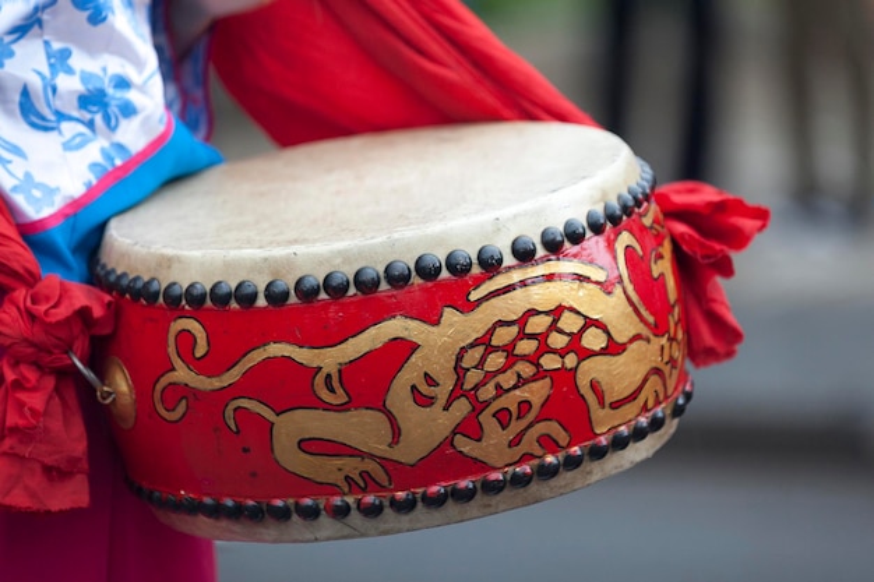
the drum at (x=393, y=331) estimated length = 33 cm.
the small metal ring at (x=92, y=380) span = 4 cm.
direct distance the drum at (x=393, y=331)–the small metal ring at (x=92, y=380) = 19 cm.
